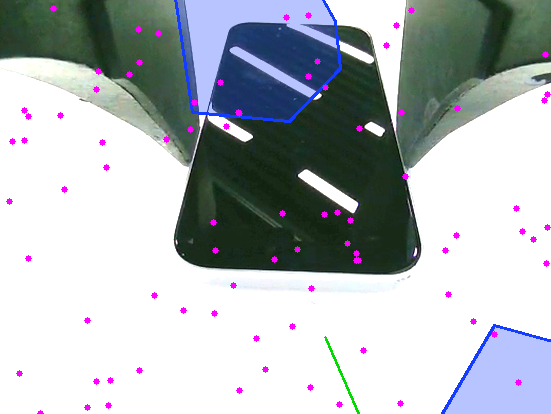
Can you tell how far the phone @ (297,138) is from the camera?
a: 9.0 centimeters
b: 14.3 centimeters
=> b: 14.3 centimeters
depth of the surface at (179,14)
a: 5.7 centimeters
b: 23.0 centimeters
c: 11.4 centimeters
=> c: 11.4 centimeters
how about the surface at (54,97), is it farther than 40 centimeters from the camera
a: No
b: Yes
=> a: No
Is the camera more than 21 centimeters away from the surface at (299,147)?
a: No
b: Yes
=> a: No
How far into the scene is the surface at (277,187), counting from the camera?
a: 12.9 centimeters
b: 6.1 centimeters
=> a: 12.9 centimeters
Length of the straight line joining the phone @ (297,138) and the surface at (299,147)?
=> 0.5 centimeters.
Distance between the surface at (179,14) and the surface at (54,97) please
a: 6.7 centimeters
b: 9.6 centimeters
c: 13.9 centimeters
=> b: 9.6 centimeters
